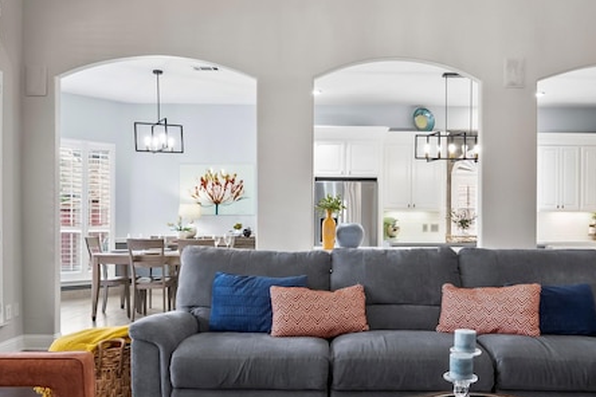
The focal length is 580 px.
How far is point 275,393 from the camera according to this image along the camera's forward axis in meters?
2.86

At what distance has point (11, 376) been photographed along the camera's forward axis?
6.93 ft

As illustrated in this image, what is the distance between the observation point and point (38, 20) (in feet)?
16.3

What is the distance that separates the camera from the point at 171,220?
935cm

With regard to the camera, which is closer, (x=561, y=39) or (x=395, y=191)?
(x=561, y=39)

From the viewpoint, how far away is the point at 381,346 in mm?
2922

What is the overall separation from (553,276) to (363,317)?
1235 mm

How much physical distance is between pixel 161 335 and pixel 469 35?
346cm

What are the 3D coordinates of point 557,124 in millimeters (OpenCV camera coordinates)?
(4073, -1168, 8997)

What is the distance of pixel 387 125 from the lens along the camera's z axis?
9043 millimetres

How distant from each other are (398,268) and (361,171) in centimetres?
516

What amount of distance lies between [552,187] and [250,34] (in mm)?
5772

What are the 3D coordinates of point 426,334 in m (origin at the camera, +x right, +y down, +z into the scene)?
(0.71, 0.76, 3.16)

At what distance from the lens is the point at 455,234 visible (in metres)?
8.92

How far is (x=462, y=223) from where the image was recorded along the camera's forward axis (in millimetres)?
8764

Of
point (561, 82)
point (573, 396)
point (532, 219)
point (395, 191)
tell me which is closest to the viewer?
point (573, 396)

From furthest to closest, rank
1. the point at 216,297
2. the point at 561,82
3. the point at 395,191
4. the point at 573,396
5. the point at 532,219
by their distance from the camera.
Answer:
the point at 395,191, the point at 561,82, the point at 532,219, the point at 216,297, the point at 573,396

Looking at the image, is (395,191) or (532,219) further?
(395,191)

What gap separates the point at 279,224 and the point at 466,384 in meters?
2.97

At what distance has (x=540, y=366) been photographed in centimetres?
278

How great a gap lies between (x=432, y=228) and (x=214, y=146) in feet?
12.1

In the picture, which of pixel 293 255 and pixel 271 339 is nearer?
pixel 271 339

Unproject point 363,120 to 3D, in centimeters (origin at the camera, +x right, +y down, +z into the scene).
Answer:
(101, -121, 904)
